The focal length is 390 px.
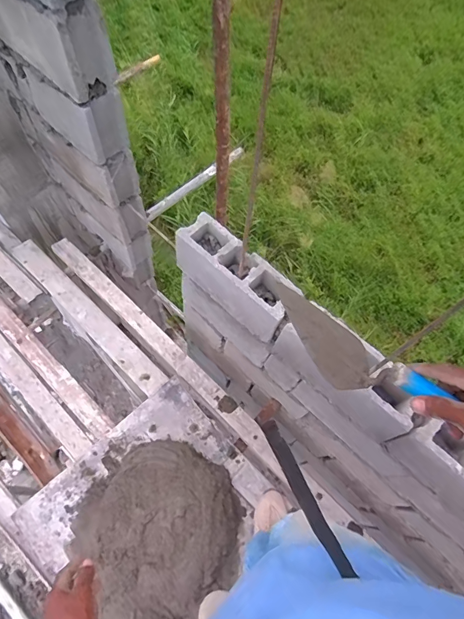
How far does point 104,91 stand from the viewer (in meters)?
1.112

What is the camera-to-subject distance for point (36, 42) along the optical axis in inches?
39.88

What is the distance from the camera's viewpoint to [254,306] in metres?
1.162

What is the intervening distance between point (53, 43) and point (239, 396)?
1.838 metres

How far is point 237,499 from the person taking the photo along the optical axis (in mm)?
1432

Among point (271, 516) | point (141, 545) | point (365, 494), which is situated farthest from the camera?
point (365, 494)

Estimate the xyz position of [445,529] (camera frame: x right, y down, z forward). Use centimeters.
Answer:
(72.9, 75.3, 131.2)

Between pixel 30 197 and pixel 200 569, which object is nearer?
pixel 200 569

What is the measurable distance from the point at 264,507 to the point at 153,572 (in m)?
0.427

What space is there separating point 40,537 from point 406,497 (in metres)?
1.291

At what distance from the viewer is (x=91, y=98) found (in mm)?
1095

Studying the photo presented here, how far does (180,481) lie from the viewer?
1358 millimetres

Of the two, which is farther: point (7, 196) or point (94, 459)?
point (7, 196)

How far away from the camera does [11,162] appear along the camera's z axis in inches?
67.81

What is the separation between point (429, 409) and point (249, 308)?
788 mm

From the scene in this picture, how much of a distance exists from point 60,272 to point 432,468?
1.691m

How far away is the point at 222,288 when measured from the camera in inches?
48.63

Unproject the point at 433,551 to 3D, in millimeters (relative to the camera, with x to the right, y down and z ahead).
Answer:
(837, 1010, 1598)

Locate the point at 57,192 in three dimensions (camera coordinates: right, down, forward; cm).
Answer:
(-91.0, -60.5, 200.4)

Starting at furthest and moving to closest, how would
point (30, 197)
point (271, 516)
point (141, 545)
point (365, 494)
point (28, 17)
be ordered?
point (30, 197) → point (365, 494) → point (271, 516) → point (141, 545) → point (28, 17)

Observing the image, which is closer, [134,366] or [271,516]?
[271,516]

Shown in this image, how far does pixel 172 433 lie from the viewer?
150.1cm

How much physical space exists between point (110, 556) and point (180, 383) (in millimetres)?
632
